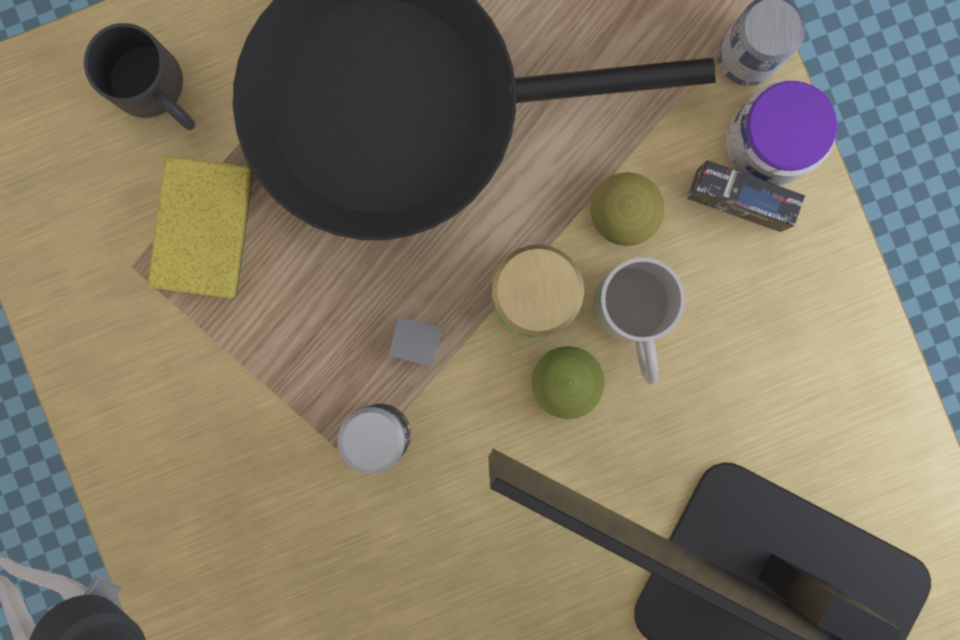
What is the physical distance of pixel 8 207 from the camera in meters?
1.531

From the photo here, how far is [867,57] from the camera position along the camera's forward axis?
2239mm

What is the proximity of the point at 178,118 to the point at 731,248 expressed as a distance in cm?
48.5

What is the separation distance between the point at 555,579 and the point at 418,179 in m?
0.366

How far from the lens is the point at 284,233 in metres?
1.527

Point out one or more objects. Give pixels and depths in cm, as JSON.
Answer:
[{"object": "mug", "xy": [133, 70], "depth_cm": 152.9}, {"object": "can", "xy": [374, 438], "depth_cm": 138.9}]

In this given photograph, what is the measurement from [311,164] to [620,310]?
0.296 meters

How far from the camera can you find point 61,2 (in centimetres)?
224.2

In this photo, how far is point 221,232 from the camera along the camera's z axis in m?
1.502

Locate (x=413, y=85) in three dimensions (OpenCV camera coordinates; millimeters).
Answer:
(-58, -203, 1526)

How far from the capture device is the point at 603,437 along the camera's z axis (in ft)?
5.004

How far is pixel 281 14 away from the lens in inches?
59.03

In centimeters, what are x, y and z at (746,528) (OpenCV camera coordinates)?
(22.9, 17.9, 151.3)

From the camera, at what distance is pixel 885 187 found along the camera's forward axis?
7.333 feet

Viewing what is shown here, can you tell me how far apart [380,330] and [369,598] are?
232 mm
